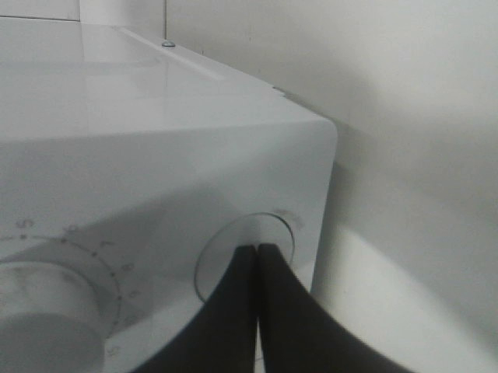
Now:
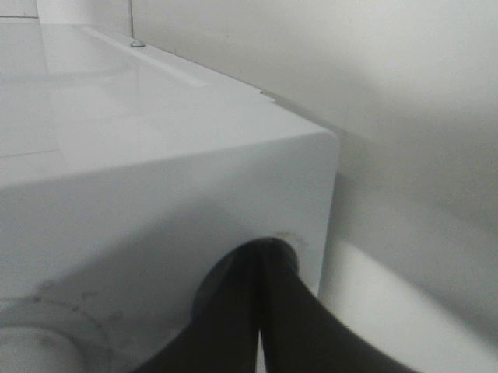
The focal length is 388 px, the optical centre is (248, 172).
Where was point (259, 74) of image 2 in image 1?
[275, 73]
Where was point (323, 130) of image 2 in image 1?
[323, 119]
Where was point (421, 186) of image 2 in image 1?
[411, 176]
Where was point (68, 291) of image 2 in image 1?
[89, 238]
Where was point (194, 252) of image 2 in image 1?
[199, 218]
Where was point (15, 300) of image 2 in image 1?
[45, 239]
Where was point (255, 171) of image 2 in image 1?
[256, 150]
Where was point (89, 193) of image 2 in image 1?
[111, 154]
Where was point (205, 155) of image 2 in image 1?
[212, 132]
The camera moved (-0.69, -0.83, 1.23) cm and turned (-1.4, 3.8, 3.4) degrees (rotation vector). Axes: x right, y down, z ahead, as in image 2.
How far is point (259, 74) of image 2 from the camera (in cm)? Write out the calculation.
Match in image 1: (275, 73)
Lens distortion: small
Without the rotation = (275, 73) rotated by (1.4, -3.8, -3.4) degrees = (243, 62)
Shift in x = 243 - 259 = -16 px
Pixels from centre = 243 - 248 = -5 px
Depth = (focal length * move right - pixels from centre * move ahead) / shift = (388 * (-0.69) - (-5) * 1.23) / (-16) = (-267.72 - (-6.15)) / (-16) = -261.57 / (-16) = 16.3 cm
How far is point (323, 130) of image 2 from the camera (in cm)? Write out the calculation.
Match in image 1: (323, 119)
Lens distortion: small
Without the rotation = (323, 119) rotated by (1.4, -3.8, -3.4) degrees = (293, 106)
Shift in x = 293 - 323 = -30 px
Pixels from centre = 293 - 248 = 45 px
Depth = (focal length * move right - pixels from centre * move ahead) / shift = (388 * (-0.69) - 45 * 1.23) / (-30) = (-267.72 - 55.35) / (-30) = -323.07 / (-30) = 10.8 cm
